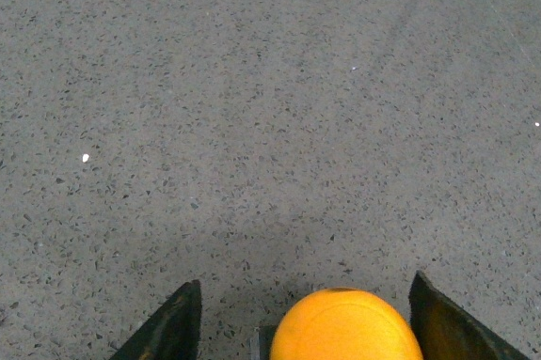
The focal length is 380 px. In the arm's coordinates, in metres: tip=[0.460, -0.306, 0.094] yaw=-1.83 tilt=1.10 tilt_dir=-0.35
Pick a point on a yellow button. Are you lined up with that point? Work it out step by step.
Yellow button: pixel (346, 359)
Spot straight below the gripper: (253, 343)
Offset right in the image ≈ 0.007 m
Offset up in the image ≈ -0.020 m
Image right, in the arm's axes = (cos(yaw), sin(yaw)) = (cos(-1.83), sin(-1.83)) = (-0.256, -0.967)
Image up, in the arm's axes = (-sin(yaw), cos(yaw)) = (0.967, -0.256)
Move = offset right × image right + offset up × image up = 0.007 × (-0.256, -0.967) + (-0.020) × (0.967, -0.256) = (-0.021, -0.002) m
Target = tip + move = (0.460, -0.306) + (-0.021, -0.002) = (0.439, -0.308) m
Distance to move = √((-0.021)² + (-0.002)²) = 0.021 m
Lined up (within 0.02 m)? 0.021 ≥ 0.02, so no
